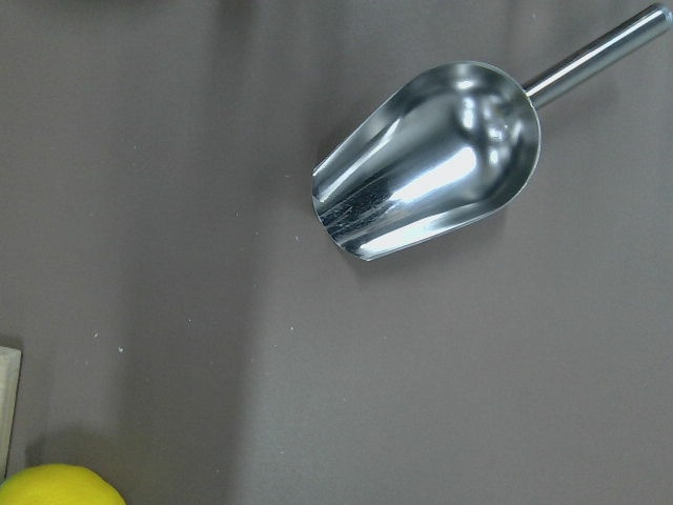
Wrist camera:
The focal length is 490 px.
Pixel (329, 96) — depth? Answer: 336 millimeters.
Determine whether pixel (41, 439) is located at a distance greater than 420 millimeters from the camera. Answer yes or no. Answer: No.
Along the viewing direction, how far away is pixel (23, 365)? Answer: 334 millimeters.
